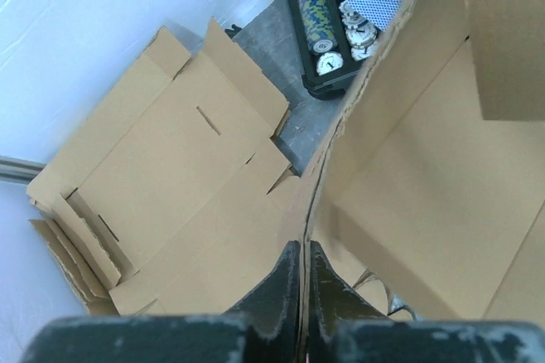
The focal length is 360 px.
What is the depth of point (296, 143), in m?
0.533
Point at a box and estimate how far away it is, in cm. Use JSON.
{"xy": [162, 191], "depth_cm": 56.8}
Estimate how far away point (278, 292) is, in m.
0.089
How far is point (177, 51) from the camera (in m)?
0.536
